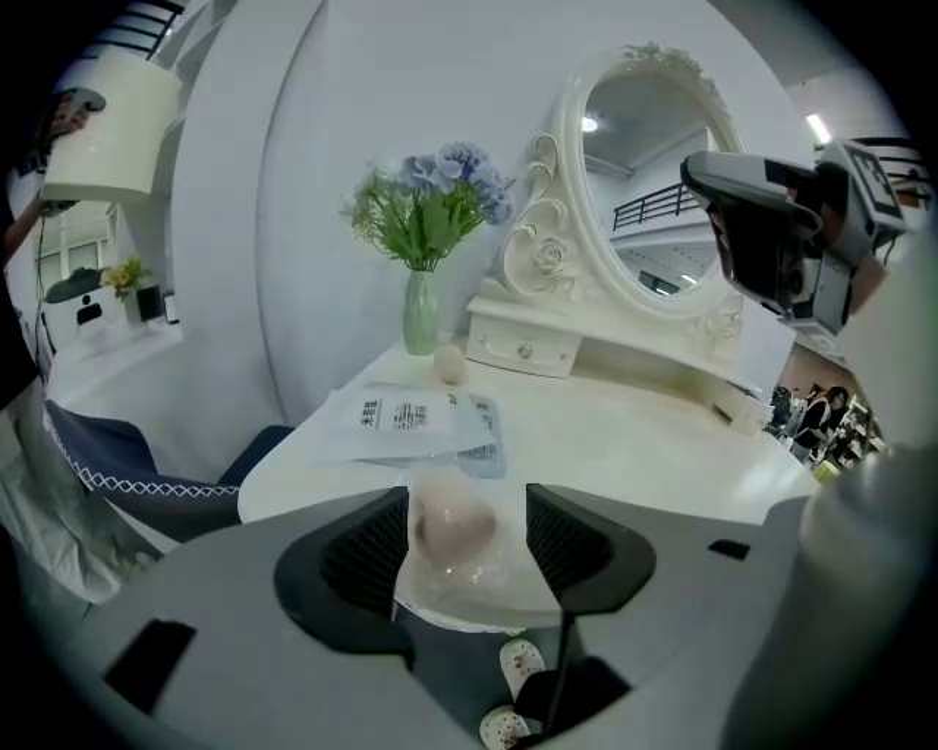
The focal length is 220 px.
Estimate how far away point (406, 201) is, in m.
0.223
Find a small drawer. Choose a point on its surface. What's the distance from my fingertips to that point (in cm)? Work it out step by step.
Where the fingertips would meet: pixel (481, 477), depth ≈ 11.0 cm
Small drawer: pixel (500, 342), depth ≈ 31.7 cm
Ahead = object depth − fingertip depth = 31.7 − 11.0 = 20.7 cm
Right of the fingertips ≈ 4.2 cm
Down from the fingertips ≈ -10.4 cm
Distance = √(ahead² + right² + down²) = √(20.7² + 4.2² + (-10.4)²) = 23.5 cm
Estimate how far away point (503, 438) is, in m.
0.198
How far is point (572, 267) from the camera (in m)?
0.365
